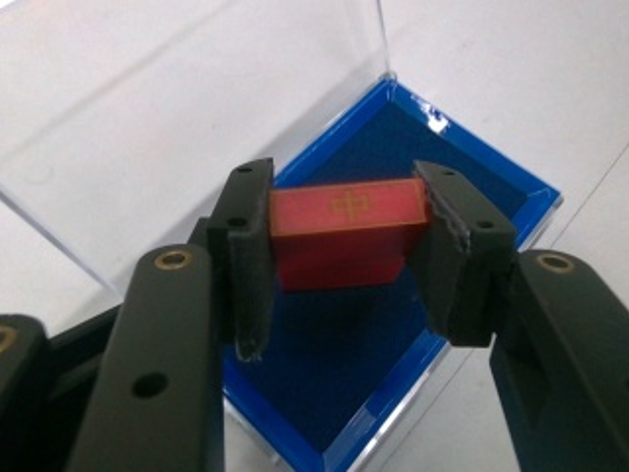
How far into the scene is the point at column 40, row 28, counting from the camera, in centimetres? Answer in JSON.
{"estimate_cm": 20.7}

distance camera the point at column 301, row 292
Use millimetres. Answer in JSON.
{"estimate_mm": 132}

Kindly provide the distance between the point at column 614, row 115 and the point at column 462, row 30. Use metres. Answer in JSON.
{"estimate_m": 0.081}

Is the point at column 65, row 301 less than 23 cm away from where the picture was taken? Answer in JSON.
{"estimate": true}

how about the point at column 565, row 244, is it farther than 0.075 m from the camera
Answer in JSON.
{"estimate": true}

